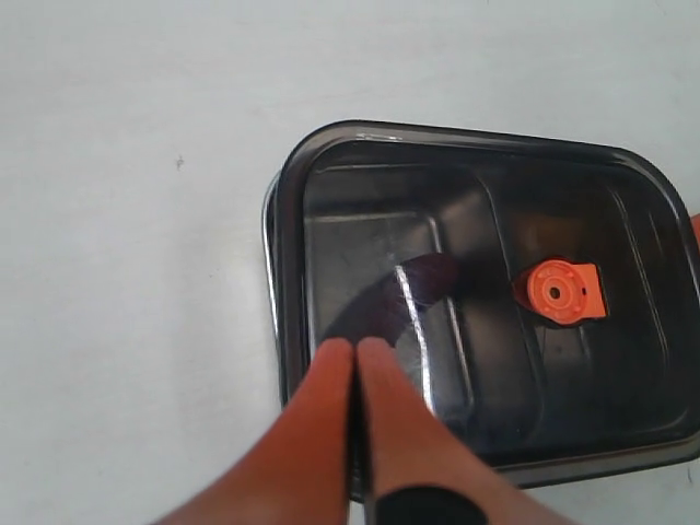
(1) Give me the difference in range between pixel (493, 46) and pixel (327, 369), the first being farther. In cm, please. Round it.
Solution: 29 cm
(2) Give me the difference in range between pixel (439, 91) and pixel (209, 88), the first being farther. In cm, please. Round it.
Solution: 5 cm
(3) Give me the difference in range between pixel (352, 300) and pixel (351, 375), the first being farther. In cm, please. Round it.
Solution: 20 cm
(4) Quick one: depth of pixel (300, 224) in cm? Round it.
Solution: 23 cm
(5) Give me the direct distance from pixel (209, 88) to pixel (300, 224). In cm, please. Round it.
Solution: 12 cm
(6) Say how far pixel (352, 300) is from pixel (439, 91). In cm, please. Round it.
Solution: 16 cm
